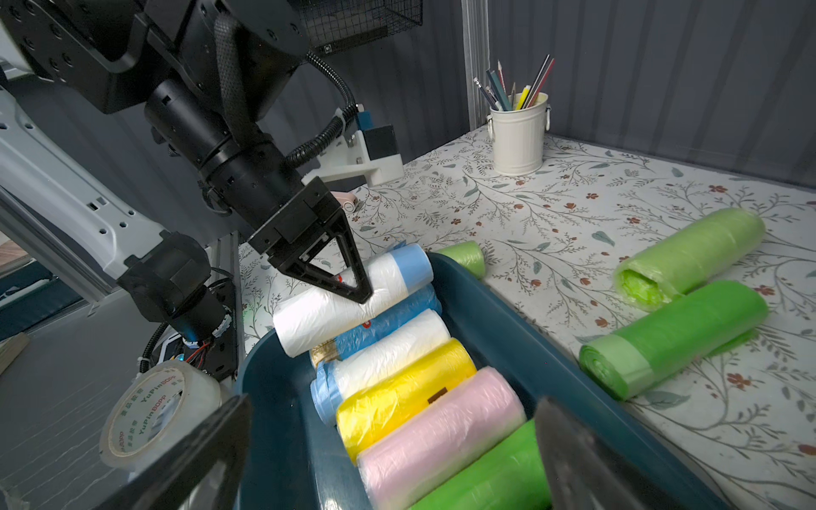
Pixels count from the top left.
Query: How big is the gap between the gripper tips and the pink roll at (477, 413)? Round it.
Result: 15 centimetres
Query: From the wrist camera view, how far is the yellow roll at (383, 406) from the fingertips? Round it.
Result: 16 centimetres
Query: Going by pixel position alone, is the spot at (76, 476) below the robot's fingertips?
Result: Yes
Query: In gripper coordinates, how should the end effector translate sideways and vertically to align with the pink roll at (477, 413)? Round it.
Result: 6 centimetres right / 11 centimetres down
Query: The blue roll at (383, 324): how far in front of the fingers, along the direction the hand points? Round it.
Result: 18 centimetres
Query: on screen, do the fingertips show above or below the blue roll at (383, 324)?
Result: Below
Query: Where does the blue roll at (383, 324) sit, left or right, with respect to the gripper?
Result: Left
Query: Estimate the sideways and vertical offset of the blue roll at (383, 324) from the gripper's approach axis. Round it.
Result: 1 centimetre left / 12 centimetres down
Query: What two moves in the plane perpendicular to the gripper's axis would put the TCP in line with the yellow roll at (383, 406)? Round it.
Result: 1 centimetre to the left, 13 centimetres down
